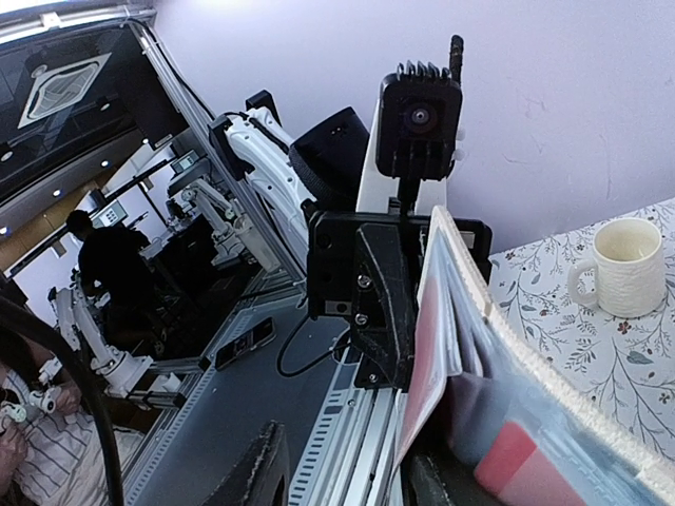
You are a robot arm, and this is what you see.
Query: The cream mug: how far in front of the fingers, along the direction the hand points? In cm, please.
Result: 20.2 centimeters
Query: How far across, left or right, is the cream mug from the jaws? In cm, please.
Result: Right: 31.1 centimeters
